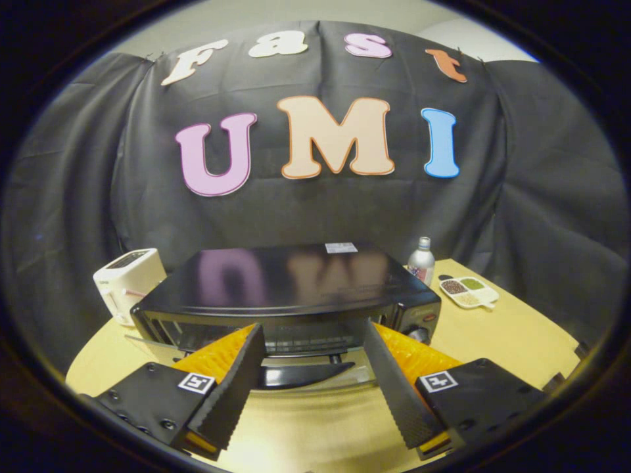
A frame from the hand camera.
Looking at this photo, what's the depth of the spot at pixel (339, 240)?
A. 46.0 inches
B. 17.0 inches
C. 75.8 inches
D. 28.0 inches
D
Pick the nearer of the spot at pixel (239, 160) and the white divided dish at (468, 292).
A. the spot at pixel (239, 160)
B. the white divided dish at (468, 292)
B
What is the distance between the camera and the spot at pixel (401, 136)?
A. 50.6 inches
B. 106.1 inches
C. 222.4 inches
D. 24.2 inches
D
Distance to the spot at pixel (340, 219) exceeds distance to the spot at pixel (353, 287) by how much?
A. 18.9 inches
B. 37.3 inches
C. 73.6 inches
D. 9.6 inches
A
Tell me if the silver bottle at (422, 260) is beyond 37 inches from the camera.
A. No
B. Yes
A
